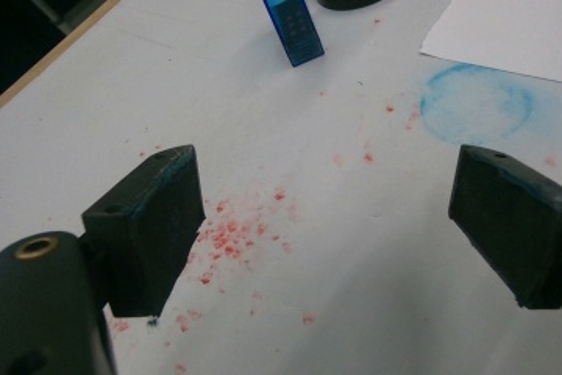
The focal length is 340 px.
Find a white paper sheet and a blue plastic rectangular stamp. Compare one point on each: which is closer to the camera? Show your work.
White paper sheet: at (536, 38), depth ≈ 15.9 cm
Blue plastic rectangular stamp: at (305, 47), depth ≈ 19.8 cm
Depths: 15.9 < 19.8
Closer: white paper sheet
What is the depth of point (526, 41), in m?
0.160
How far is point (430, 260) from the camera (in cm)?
12.6
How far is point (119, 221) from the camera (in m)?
0.068
